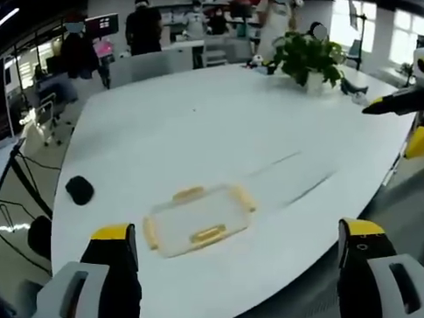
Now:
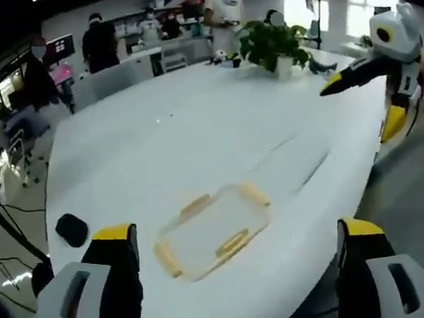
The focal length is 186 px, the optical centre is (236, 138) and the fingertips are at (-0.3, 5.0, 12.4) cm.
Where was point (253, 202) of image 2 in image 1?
[239, 204]
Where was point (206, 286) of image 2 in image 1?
[175, 265]
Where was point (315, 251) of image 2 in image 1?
[287, 262]
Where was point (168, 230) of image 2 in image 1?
[159, 209]
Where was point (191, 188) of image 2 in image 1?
[190, 179]
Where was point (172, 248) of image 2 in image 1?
[157, 226]
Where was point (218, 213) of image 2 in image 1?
[206, 207]
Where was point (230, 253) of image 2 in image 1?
[205, 243]
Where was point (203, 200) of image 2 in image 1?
[195, 191]
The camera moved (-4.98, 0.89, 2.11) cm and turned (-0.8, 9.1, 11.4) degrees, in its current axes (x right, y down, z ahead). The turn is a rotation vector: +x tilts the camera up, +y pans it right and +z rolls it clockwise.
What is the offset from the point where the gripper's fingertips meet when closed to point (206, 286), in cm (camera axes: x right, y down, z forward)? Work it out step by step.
In image 1: (175, 265)
Lens distortion: too large to triangulate
Depth ≈ 19.5 cm
Right of the camera ≈ -4.2 cm
Down from the camera ≈ 20.8 cm
Offset = (right, down, depth) - fingertips = (-4.2, 20.8, 19.5) - (-0.3, 5.0, 12.4) = (-3.9, 15.8, 7.1) cm
Is that point where the fingertips would close? no
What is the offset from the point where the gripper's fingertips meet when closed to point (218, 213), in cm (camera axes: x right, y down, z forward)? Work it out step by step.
In image 1: (206, 207)
Lens distortion: small
Corrected for the turn = (206, 207) rotated by (0.8, -9.1, -11.4) degrees = (190, 214)
Shift in x = 190 - 218 = -28 px
Pixels from centre = 190 - 236 = -46 px
Depth = (focal length * move right - pixels from centre * move ahead) / shift = (186 * (-4.98) - (-46) * 2.11) / (-28) = (-926.28 - (-97.06)) / (-28) = -829.22 / (-28) = 29.6 cm
Right of the camera ≈ -3.0 cm
Down from the camera ≈ 12.8 cm
Offset = (right, down, depth) - fingertips = (-3.0, 12.8, 29.6) - (-0.3, 5.0, 12.4) = (-2.7, 7.8, 17.2) cm
Is that point where the fingertips would close? no
